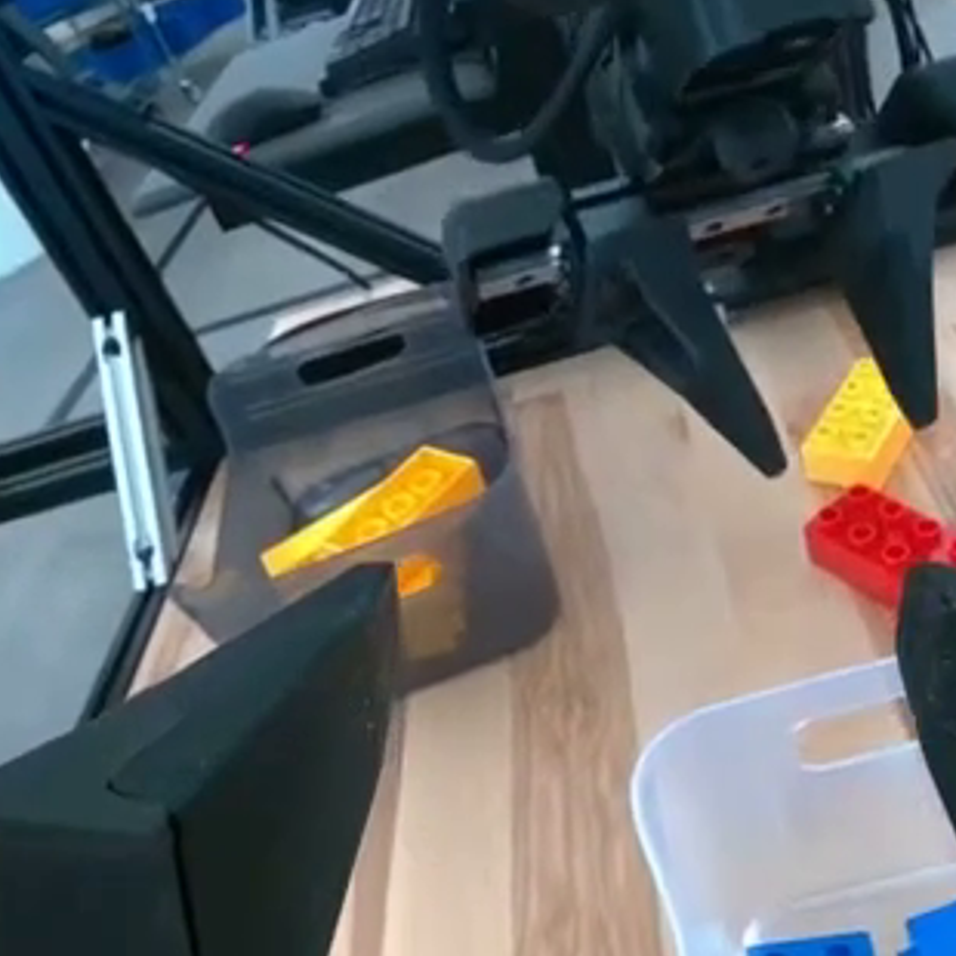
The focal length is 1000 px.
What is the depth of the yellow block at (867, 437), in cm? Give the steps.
True size ≈ 3.8 cm
Edge pixels: (822, 407), (899, 459)
Size in the image = √((899 − 822)² + (459 − 407)²) = 93 px
Depth = focal length × true size / size in the image = 1000 × 3.8 / 93 = 40.9 cm
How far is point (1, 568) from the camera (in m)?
2.229
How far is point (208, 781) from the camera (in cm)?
6.1
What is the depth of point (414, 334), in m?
0.503
